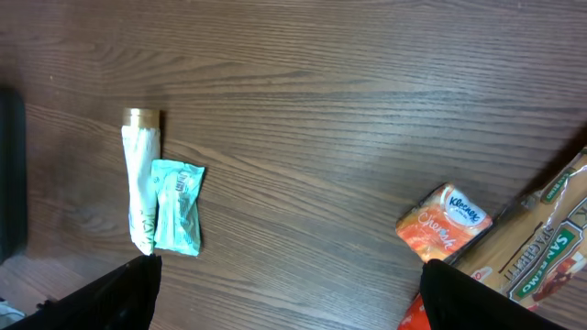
Horizontal centring requires the gold cap near (141, 118) to move toward the right.
The answer for where the gold cap near (141, 118) is vertically in the image relative to the teal packet is up.
Best lateral move for the gripper to clear the teal packet: right.
